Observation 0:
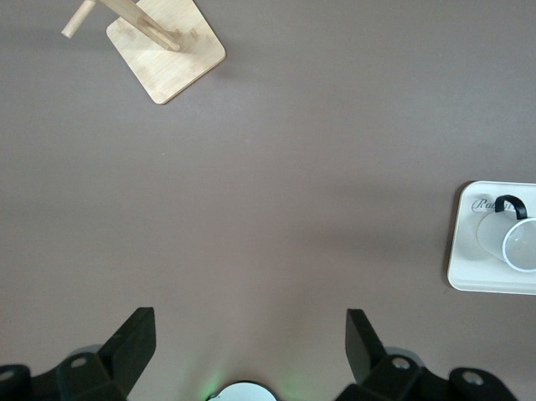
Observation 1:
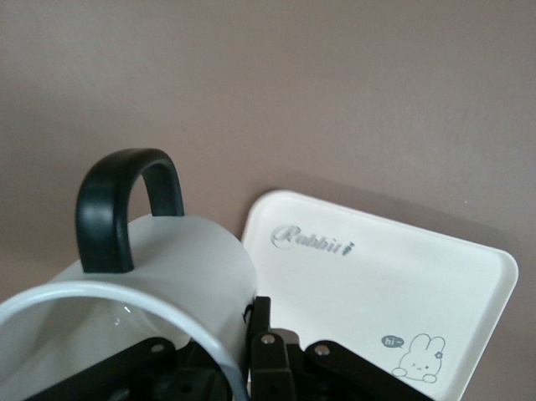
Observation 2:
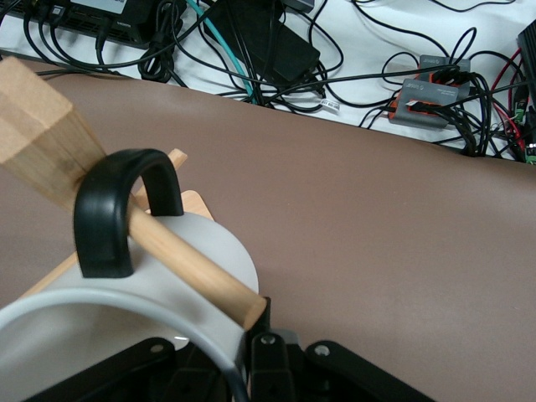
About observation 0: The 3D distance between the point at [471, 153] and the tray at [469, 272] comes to 23.5 centimetres.
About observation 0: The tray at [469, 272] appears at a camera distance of 64.1 centimetres.
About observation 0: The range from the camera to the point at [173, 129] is 61.8 centimetres.
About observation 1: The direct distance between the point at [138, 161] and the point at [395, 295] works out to 32.6 centimetres.
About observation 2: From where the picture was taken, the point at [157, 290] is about 10.4 centimetres away.
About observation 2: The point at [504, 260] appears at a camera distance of 48.5 centimetres.
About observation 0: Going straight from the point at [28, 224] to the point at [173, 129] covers 37.0 centimetres.
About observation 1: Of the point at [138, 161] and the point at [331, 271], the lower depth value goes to the point at [138, 161].
